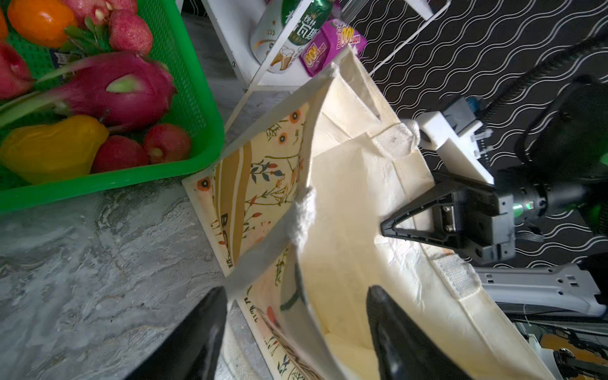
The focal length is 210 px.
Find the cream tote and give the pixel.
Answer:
(345, 203)

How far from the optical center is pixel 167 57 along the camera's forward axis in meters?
0.301

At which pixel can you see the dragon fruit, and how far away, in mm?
[111,92], 253 mm

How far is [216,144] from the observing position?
0.905 ft

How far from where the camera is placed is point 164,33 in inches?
11.70

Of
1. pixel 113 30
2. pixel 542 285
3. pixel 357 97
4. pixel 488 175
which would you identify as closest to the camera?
pixel 357 97

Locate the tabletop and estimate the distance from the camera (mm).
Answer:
(82, 263), 242 mm

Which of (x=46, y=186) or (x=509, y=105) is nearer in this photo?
(x=46, y=186)

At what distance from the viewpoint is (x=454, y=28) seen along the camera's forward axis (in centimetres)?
58.0

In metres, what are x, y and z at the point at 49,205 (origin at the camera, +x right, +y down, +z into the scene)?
(-0.283, 0.030, 0.242)

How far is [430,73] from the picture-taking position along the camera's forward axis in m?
0.639

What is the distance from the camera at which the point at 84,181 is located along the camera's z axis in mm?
195

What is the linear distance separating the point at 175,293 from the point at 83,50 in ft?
1.082

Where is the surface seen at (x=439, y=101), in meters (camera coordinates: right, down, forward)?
(0.424, -0.215, 0.638)

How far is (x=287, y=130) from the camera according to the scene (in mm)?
182

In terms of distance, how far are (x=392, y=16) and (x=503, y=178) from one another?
67.0cm

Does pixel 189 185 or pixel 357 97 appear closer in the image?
pixel 357 97

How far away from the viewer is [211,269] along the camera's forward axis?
0.320 m

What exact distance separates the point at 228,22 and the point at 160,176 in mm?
215

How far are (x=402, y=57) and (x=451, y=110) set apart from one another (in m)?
0.598
